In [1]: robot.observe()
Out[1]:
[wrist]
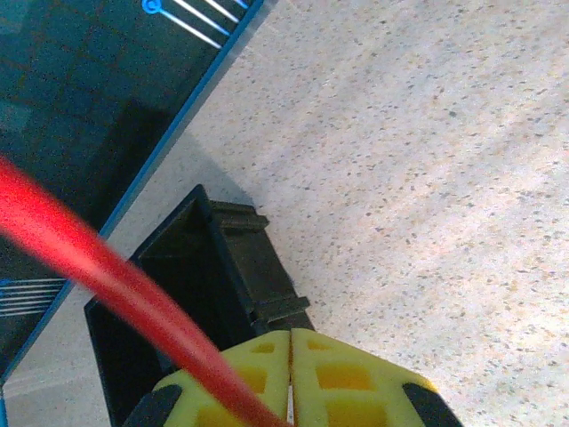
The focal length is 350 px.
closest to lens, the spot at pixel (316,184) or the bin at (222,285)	The spot at pixel (316,184).
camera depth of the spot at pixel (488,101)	246 millimeters.
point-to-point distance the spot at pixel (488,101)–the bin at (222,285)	299 millimeters.
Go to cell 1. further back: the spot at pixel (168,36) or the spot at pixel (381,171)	The spot at pixel (168,36).
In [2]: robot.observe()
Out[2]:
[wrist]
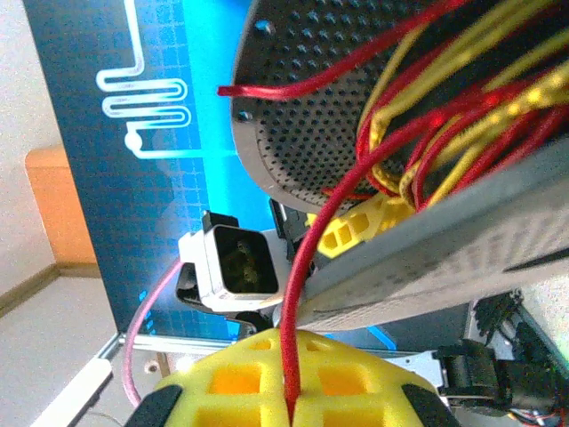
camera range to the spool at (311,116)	114 millimeters.
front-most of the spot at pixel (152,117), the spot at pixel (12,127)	The spot at pixel (152,117).
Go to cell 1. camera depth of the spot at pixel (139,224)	491 millimeters.
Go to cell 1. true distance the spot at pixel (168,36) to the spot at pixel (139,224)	249 millimeters.
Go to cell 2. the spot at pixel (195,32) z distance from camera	670 millimeters.
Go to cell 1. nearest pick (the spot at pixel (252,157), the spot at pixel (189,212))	The spot at pixel (189,212).
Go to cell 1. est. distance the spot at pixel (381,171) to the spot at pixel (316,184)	63 millimeters.
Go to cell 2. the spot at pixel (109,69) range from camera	722 millimeters.
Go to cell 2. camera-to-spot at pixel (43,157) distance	1870 millimeters.
